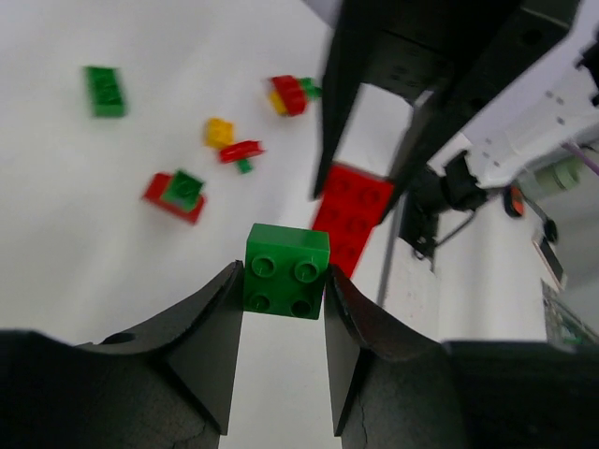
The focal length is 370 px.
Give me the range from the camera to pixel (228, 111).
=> about 48.4 centimetres
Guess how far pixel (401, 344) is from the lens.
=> about 7.1 centimetres
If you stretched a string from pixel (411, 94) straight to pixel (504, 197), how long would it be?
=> about 82.4 centimetres
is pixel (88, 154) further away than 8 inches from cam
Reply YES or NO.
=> YES
